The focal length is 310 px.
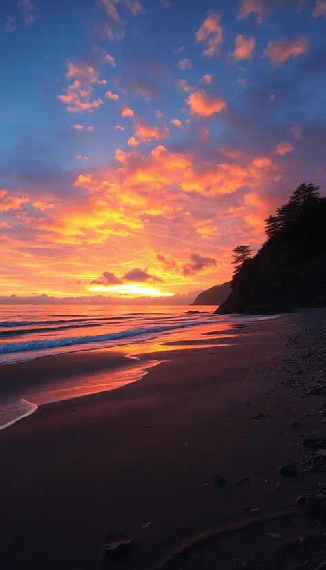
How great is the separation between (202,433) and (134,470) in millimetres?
1150

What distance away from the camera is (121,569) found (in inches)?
81.2

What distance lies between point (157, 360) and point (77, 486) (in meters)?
7.68

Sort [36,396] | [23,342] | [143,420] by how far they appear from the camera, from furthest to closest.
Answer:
[23,342], [36,396], [143,420]

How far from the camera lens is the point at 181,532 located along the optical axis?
91.7 inches

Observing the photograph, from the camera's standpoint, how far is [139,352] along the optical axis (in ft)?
43.1

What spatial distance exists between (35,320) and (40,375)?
108ft

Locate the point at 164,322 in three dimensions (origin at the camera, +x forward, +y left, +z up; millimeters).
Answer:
(34875, -191, -4173)

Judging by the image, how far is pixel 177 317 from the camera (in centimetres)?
4853

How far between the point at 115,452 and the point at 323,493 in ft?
7.35

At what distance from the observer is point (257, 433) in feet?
12.9

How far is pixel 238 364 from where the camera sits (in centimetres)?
877

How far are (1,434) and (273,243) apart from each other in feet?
180

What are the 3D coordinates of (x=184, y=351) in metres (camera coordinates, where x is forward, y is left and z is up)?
(12.28, -0.85, -2.60)

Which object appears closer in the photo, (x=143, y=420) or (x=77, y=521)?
(x=77, y=521)

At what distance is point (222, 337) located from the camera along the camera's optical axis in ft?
55.7

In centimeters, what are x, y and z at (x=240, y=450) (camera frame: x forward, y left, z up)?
(351, -86, -186)

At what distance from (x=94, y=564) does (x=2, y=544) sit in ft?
2.55

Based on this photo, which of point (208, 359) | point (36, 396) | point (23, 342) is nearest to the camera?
point (36, 396)

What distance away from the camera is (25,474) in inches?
132

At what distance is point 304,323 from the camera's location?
1977 cm

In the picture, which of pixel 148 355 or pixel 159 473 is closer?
pixel 159 473

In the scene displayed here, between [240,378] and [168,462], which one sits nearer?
[168,462]
